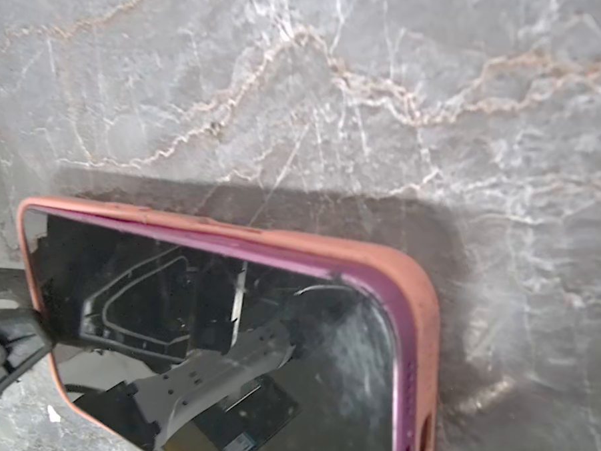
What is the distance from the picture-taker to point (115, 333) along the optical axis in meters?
0.14

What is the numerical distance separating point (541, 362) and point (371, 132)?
5.4 centimetres

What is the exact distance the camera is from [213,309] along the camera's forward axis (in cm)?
11.2

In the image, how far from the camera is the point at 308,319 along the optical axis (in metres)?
0.09

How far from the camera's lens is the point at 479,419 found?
0.09 m

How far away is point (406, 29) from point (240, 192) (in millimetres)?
55

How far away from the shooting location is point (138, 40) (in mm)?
133

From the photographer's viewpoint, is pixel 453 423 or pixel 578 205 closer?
pixel 578 205

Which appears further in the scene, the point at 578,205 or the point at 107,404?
the point at 107,404

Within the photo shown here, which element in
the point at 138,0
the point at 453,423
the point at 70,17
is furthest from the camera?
the point at 70,17

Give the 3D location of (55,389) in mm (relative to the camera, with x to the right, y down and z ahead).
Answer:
(-107, 69, 217)

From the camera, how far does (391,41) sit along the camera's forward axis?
0.285 feet

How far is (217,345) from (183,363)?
0.056ft

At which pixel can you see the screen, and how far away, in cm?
(239,363), 10.9 cm

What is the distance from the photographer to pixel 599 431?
0.237 ft

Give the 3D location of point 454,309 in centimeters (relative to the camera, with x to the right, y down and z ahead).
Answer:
(3.2, 1.6, 8.7)

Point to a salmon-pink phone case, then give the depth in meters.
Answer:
(419, 319), 0.084 meters

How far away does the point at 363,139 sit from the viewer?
9.4 cm

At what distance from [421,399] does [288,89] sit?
6.9 cm
